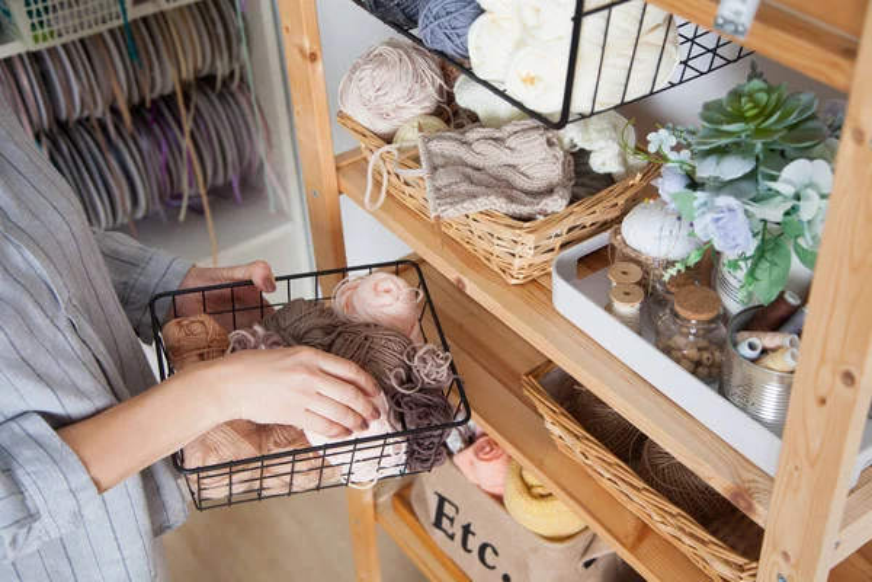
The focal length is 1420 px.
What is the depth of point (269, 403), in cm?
136.9
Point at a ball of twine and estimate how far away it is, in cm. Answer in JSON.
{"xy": [391, 86], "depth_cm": 153.0}
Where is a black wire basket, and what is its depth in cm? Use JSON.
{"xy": [324, 456], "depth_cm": 144.8}
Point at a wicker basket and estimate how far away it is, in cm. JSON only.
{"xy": [505, 230], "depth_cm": 138.8}
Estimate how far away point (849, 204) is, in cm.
103.0
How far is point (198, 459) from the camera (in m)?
1.43
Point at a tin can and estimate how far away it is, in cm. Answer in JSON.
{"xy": [755, 381], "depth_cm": 122.9}
